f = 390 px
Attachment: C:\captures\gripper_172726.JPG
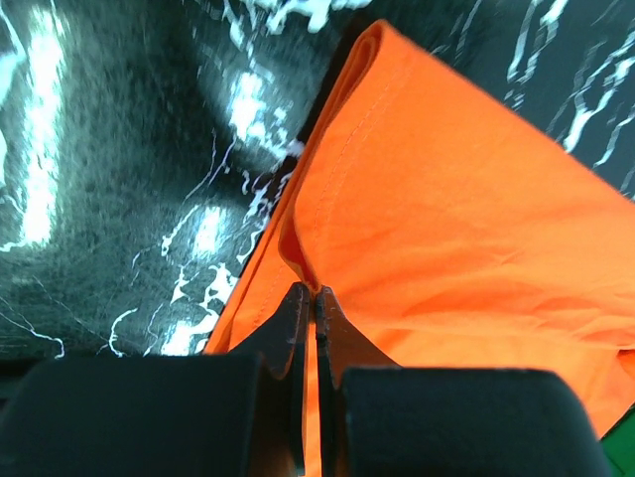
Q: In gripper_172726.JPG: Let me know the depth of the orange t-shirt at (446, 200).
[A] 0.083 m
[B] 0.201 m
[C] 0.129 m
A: B
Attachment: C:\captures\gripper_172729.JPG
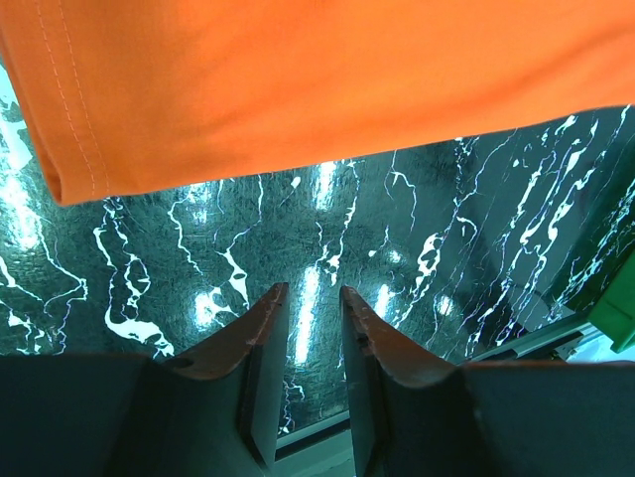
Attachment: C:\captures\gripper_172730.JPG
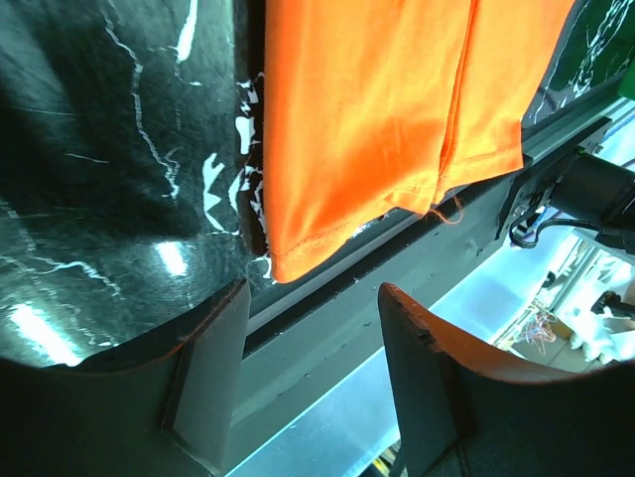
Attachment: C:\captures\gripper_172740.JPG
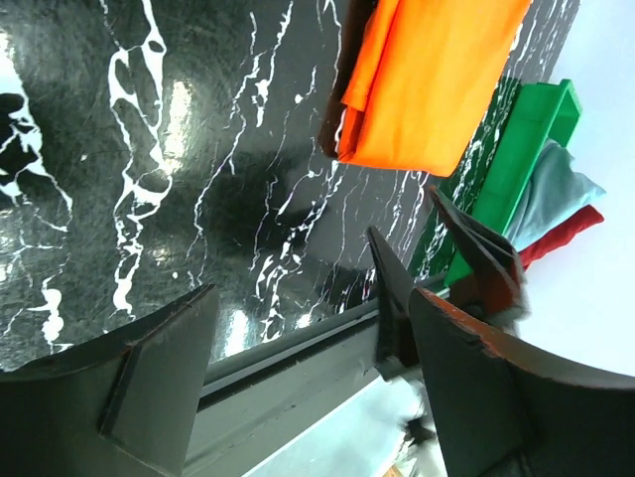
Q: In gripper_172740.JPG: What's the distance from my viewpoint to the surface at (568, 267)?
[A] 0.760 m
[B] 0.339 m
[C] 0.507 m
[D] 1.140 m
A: A
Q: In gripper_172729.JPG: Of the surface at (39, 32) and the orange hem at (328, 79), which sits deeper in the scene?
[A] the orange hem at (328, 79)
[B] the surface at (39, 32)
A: A
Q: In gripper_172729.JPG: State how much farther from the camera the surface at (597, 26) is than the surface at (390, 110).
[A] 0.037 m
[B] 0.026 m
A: A
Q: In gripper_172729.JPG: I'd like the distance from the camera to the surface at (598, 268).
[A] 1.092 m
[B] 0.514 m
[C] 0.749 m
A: B
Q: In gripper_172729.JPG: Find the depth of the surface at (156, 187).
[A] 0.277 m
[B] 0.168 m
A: B
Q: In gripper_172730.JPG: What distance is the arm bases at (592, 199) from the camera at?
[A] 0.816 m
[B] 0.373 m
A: B
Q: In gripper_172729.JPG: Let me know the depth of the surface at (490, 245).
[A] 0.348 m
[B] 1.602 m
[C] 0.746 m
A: A
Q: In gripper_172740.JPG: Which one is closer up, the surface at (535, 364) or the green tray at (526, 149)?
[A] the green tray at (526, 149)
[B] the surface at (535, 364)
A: B
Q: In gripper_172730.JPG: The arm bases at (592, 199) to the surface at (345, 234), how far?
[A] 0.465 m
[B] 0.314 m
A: B
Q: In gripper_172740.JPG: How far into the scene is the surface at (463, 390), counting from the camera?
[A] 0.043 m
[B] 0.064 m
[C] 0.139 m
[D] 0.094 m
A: D
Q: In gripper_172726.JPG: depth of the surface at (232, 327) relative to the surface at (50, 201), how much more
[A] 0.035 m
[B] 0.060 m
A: B
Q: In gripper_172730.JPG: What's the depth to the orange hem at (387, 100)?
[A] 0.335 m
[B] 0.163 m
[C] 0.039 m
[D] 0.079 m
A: B
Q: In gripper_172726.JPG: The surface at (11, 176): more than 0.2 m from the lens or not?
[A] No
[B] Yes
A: A
